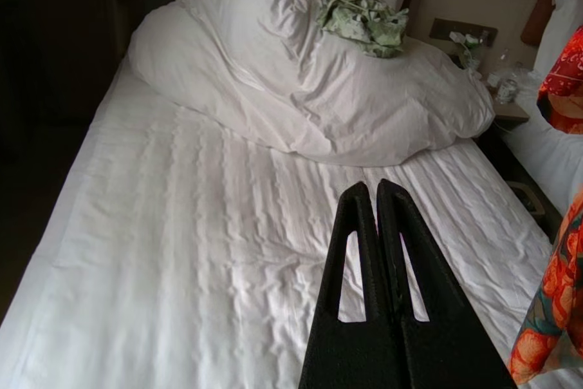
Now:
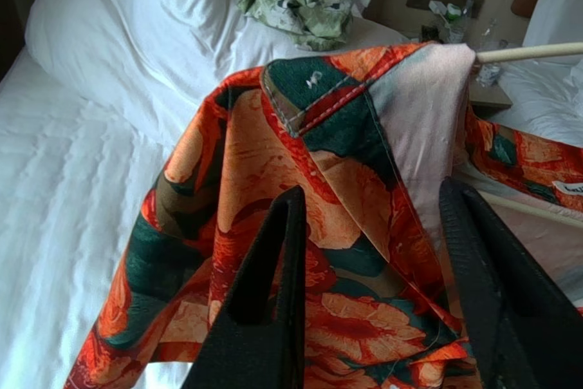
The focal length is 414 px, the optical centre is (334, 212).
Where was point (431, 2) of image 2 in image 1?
[451, 33]
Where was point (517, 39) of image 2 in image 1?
[527, 65]
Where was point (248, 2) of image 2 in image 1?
[326, 18]
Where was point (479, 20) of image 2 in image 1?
[493, 49]
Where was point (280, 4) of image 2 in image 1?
[355, 18]
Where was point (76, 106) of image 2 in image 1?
[172, 110]
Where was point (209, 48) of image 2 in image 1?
[295, 55]
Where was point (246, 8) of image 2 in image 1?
[323, 23]
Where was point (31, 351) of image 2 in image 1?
[177, 281]
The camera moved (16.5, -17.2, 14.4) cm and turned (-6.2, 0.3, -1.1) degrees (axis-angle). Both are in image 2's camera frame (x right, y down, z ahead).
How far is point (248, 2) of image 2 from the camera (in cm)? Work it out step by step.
Match in image 1: (326, 18)
Lens distortion: small
Corrected for the turn = (326, 18) rotated by (6.2, -0.3, 1.1) degrees = (328, -40)
Disparity in x = 328 - 248 = 80 px
Pixels from centre = 328 - 334 = -6 px
Depth = (focal length * move right - pixels from centre * move ahead) / disparity = (414 * 16.5 - (-6) * 14.4) / 80 = (6831 - (-86.4)) / 80 = 6917.4 / 80 = 86.5 cm
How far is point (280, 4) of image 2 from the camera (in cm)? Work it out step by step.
Match in image 1: (355, 18)
Lens distortion: small
Corrected for the turn = (355, 18) rotated by (6.2, -0.3, 1.1) degrees = (358, -39)
Disparity in x = 358 - 280 = 78 px
Pixels from centre = 358 - 334 = 24 px
Depth = (focal length * move right - pixels from centre * move ahead) / disparity = (414 * 16.5 - 24 * 14.4) / 78 = (6831 - 345.6) / 78 = 6485.4 / 78 = 83.1 cm
